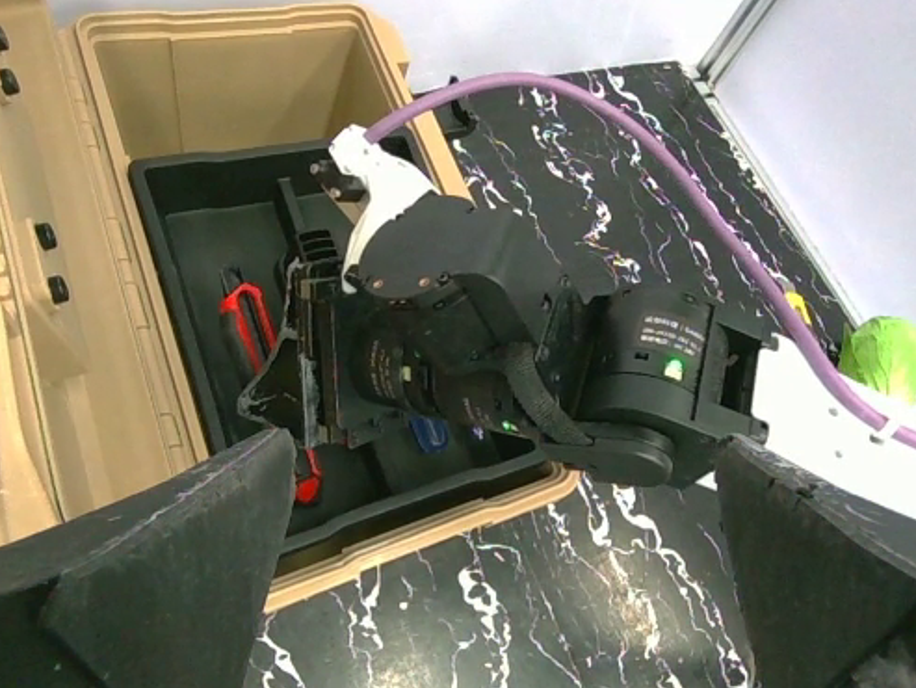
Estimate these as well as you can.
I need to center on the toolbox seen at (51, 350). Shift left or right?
Looks like left.
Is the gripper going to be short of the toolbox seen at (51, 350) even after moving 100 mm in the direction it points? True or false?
true
